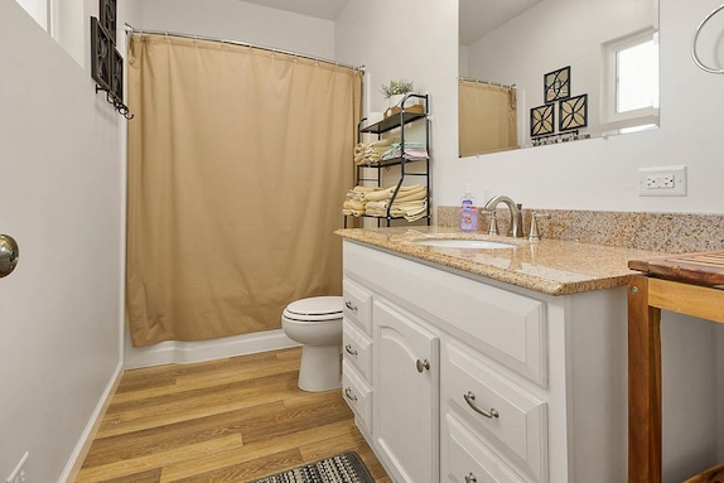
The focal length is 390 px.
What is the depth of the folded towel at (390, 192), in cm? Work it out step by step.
Opposite edges: (364, 196), (425, 191)
Physical span ≈ 31.4 cm
Apparent span = √((425 − 364)² + (196 − 191)²) = 61 px
Distance = focal length × physical span ÷ apparent span = 390 × 31.4 ÷ 61 = 200.8 cm
